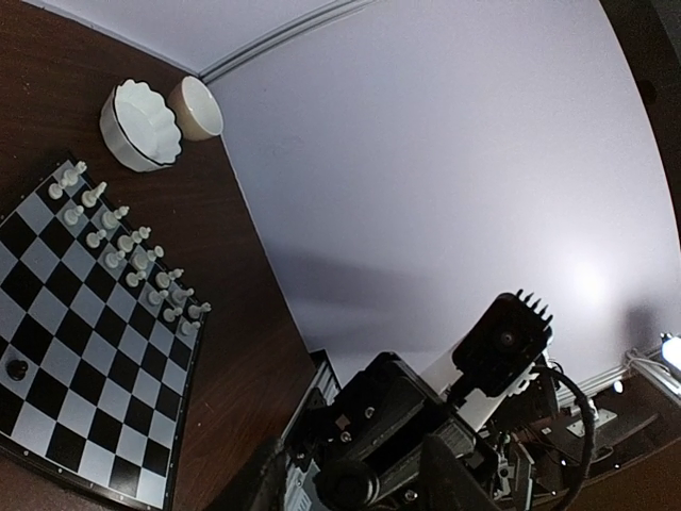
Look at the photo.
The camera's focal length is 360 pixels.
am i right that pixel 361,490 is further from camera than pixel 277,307 no
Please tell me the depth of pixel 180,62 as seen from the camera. Roughly 62.5cm from the viewpoint.
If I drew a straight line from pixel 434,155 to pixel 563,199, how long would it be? Looks like 29.8cm.
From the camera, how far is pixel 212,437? 38.5cm, roughly.
